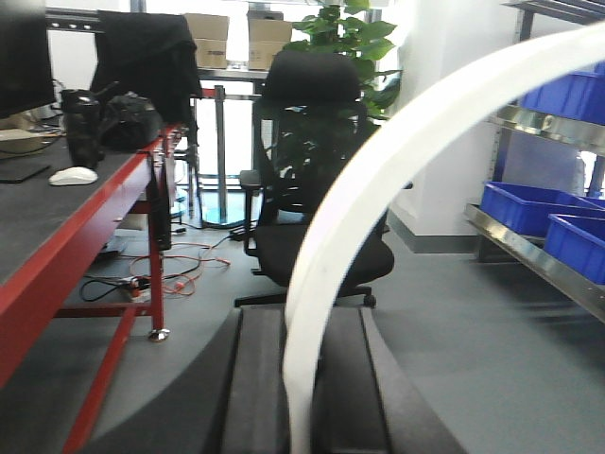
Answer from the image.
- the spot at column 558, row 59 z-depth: 78 mm
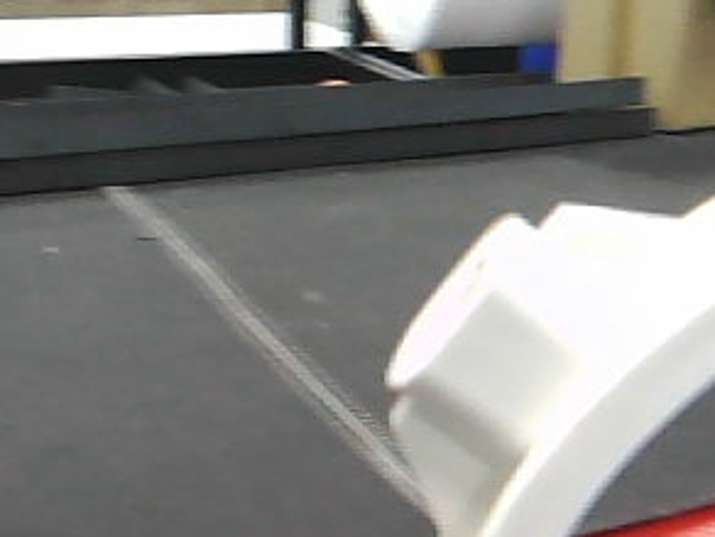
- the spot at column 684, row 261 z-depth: 100 mm
